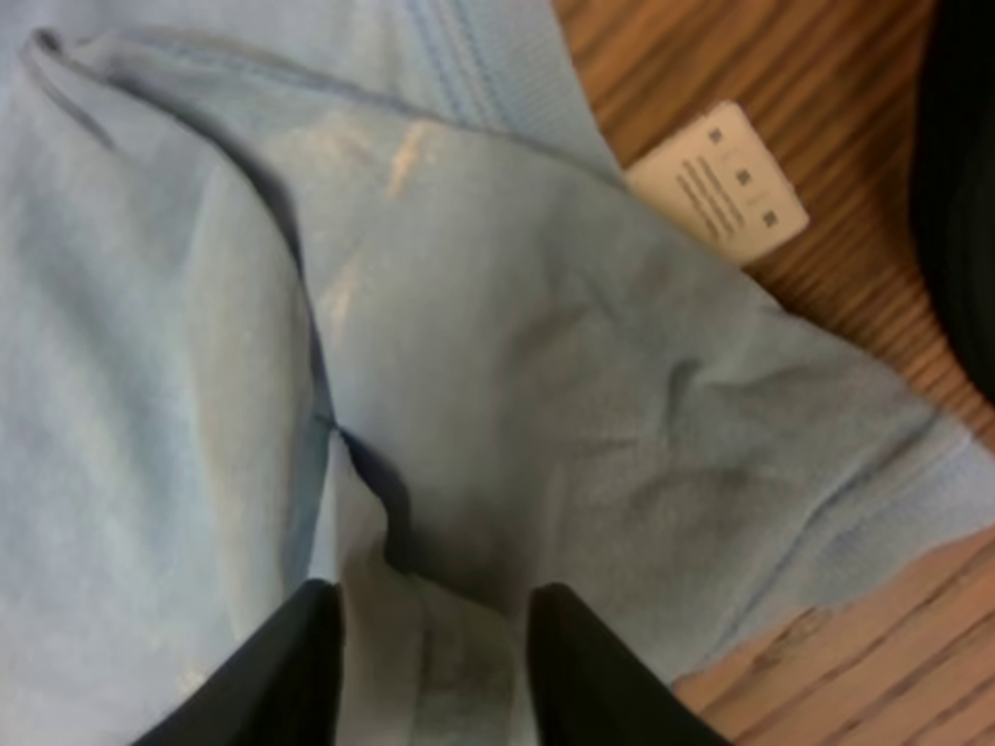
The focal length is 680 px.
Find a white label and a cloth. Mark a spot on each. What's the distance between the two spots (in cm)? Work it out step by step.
White label: at (709, 177), depth ≈ 11.9 cm
Cloth: at (253, 324), depth ≈ 12.0 cm
Offset across the image ≈ 8.5 cm
Depth offset = 12.0 − 11.9 = 0.1 cm
Distance = √(offset across the image² + depth offset²) = √(8.5² + 0.1²) = 8.5 cm
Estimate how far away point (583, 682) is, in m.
0.065
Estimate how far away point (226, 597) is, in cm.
13.5
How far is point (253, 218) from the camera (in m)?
0.119
